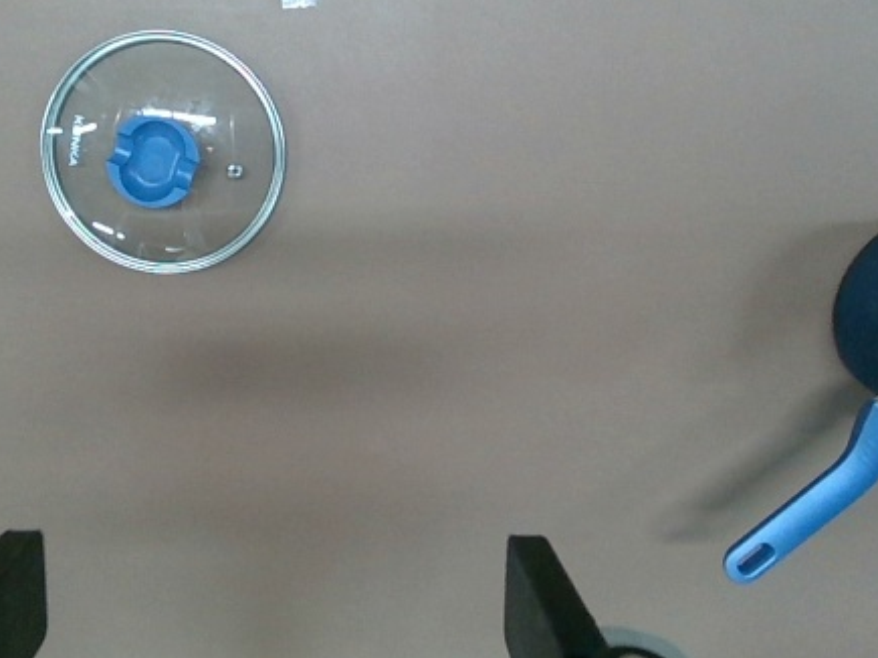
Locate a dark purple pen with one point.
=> I can't spot any dark purple pen.
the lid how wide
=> From the image, the width of the lid is estimated at 17.2 cm.
